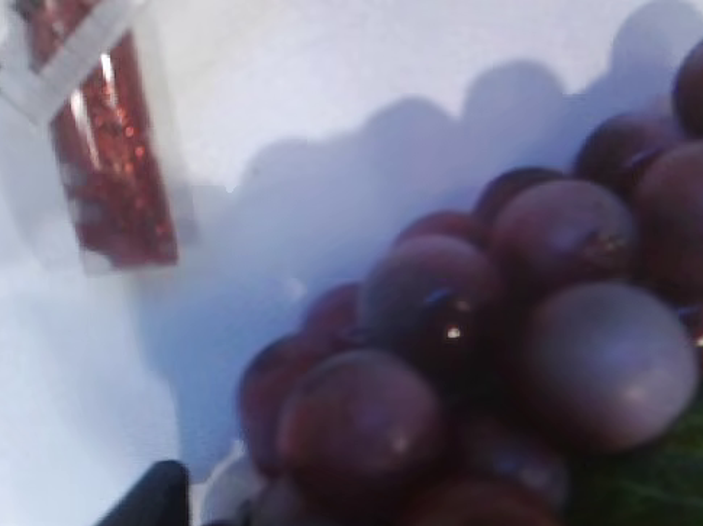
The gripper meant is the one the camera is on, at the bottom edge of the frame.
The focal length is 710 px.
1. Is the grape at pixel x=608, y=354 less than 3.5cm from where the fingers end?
no
